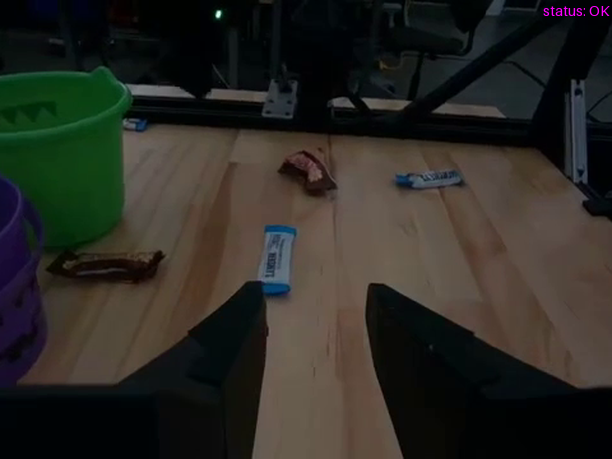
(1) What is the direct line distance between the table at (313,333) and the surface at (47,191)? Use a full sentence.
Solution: The vector from the table at (313,333) to the surface at (47,191) has a length of 25.4 centimetres.
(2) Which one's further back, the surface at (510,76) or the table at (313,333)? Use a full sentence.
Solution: Of the surface at (510,76) and the table at (313,333), the one with the larger depth is the surface at (510,76).
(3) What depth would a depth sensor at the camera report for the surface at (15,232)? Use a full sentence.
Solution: From where the picture was taken, the surface at (15,232) is about 24.4 centimetres away.
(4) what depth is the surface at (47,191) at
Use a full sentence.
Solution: In this image, the depth of the surface at (47,191) is roughly 33.8 centimetres.
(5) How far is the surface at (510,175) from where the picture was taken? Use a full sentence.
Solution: The surface at (510,175) sits 59.0 centimetres from the camera.
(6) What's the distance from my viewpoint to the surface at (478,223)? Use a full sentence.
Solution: The estimated depth of the surface at (478,223) from the camera is 48.5 centimetres.
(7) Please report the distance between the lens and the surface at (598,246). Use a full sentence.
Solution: The surface at (598,246) appears at a camera distance of 46.5 centimetres.
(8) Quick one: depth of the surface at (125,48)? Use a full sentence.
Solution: Measured from the camera, the surface at (125,48) is 367.4 centimetres away.
